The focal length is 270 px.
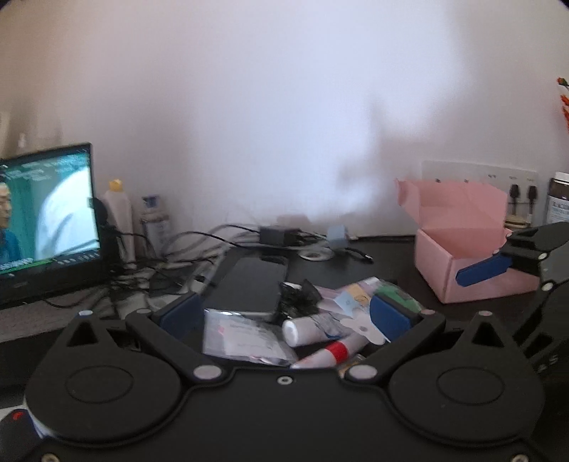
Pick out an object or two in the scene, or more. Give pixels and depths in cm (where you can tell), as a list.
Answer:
- red band (338, 352)
- wall socket panel (480, 178)
- open pink box (466, 249): 35.0 cm
- laptop (46, 220)
- charger (274, 235): 45.7 cm
- black phone-like slab (253, 284): 31.3 cm

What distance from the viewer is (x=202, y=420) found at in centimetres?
4.2

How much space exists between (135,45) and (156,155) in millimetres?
302

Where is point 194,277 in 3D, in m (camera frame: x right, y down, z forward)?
(-0.144, 0.072, 0.396)

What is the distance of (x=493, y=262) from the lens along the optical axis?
7.20 inches

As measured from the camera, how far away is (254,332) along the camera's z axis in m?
0.219

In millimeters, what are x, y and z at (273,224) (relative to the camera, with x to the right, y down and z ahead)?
(-27, -15, 550)

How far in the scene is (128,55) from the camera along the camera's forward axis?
453mm

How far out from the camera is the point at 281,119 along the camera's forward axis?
49.6 cm

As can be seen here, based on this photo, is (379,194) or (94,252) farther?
(379,194)

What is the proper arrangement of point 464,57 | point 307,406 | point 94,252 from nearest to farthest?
point 307,406
point 94,252
point 464,57

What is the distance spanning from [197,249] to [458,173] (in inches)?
23.70

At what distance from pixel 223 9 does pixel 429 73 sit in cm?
48.3

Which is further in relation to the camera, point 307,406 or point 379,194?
point 379,194

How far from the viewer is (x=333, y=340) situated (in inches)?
8.91

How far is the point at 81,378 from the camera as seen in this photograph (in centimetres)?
4.3

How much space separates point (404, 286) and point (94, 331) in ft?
1.089

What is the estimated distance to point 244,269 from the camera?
14.46 inches
